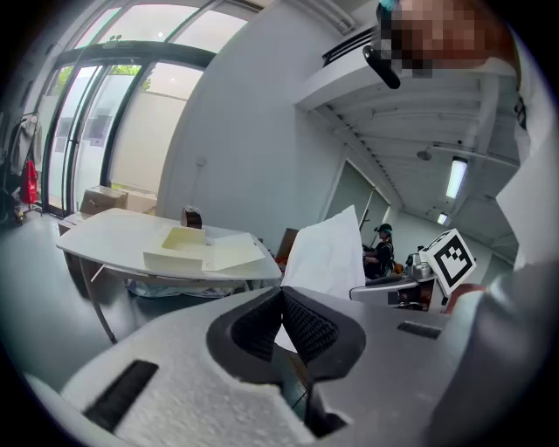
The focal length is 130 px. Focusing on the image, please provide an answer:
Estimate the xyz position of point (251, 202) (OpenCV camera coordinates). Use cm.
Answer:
(-36.0, -25.3, 159.1)

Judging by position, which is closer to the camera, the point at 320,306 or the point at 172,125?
the point at 320,306

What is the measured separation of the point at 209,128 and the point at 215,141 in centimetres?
16.2

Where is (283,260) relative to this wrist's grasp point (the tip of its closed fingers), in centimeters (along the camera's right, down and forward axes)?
(4.0, 52.5, 188.8)

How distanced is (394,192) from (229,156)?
4428 millimetres

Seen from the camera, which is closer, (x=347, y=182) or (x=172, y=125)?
(x=172, y=125)

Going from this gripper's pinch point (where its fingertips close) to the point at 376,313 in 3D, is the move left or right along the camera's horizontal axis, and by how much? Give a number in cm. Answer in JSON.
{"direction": "right", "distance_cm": 4.5}

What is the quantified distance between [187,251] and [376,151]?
10.302 ft

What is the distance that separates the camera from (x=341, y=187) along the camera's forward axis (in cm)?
237.1

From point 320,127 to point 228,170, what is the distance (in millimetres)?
1478

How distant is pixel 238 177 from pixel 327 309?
1.57 metres

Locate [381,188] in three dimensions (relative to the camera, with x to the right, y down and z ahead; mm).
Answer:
(2758, -968, 3031)

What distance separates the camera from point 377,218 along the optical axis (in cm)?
356.9

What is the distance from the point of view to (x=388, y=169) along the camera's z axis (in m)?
2.43

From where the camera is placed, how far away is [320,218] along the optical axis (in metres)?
2.20

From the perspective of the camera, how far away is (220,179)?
1.35 meters

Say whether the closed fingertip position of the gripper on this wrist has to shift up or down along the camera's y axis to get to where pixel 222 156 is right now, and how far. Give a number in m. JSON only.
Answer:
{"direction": "up", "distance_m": 0.784}

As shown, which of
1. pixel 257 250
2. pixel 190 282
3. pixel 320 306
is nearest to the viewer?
pixel 320 306

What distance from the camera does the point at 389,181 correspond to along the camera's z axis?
2.88 meters

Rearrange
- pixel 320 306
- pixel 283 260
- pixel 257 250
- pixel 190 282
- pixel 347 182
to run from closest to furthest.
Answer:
pixel 320 306, pixel 190 282, pixel 257 250, pixel 283 260, pixel 347 182

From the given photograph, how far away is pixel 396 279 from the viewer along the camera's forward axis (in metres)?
0.17

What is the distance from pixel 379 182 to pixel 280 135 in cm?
282.4

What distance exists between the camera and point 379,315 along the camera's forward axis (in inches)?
2.09

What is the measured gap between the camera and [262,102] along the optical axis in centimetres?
123.9

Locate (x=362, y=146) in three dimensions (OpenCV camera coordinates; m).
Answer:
(1.518, -1.439, 2.016)

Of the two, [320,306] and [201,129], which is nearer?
[320,306]

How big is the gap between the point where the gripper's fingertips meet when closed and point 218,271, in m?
0.53
